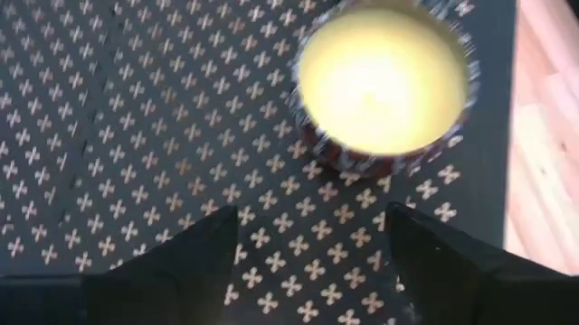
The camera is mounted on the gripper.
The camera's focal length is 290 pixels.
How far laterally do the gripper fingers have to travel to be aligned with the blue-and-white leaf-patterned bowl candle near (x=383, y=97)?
0.8 in to the right to line up with the blue-and-white leaf-patterned bowl candle near (x=383, y=97).
